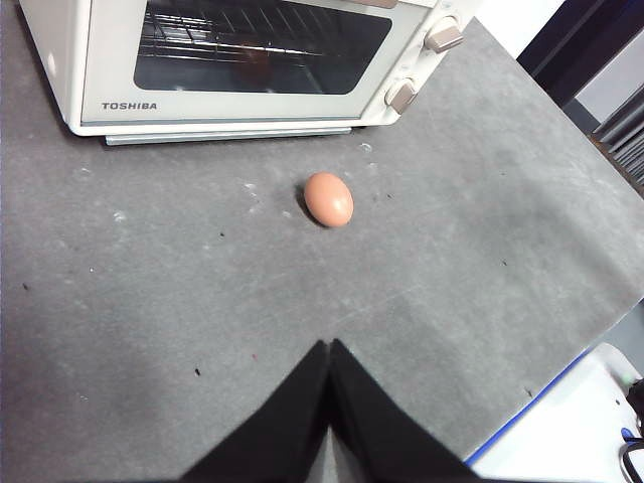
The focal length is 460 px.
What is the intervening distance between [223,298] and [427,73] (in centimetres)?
33.7

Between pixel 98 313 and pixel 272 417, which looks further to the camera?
pixel 98 313

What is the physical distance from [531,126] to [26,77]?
777 millimetres

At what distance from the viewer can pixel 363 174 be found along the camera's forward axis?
1.748 feet

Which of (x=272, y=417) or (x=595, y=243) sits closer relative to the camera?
(x=272, y=417)

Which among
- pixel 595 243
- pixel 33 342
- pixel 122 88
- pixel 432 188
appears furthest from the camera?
pixel 595 243

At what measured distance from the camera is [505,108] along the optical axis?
0.83 metres

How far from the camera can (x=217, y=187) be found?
421 mm

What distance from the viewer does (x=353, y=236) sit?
46.6 centimetres

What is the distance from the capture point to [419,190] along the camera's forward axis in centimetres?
56.6

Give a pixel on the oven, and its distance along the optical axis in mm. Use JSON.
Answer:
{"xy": [112, 60], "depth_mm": 312}

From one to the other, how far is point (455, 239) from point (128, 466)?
40.4 centimetres

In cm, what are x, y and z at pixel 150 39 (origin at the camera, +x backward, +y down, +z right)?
(-31.3, -13.8, -12.2)

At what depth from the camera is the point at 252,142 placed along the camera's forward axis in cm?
47.7

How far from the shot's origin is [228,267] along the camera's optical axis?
0.38 metres

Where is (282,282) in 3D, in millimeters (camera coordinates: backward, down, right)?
(-394, 35, -41)

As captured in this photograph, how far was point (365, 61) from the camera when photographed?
1.477 feet

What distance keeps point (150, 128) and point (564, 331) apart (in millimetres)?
491
